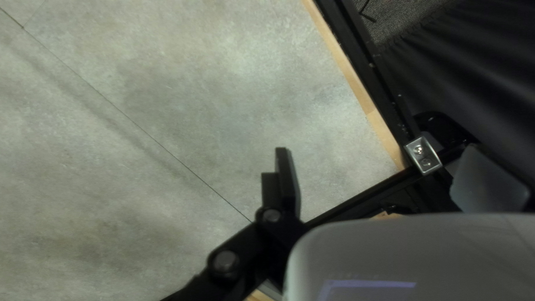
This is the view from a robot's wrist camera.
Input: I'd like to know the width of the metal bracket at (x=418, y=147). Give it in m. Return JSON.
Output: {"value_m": 0.021}
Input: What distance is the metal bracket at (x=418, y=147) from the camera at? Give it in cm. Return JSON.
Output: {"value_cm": 28.2}
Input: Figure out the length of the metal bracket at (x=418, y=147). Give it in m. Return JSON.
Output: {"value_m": 0.034}
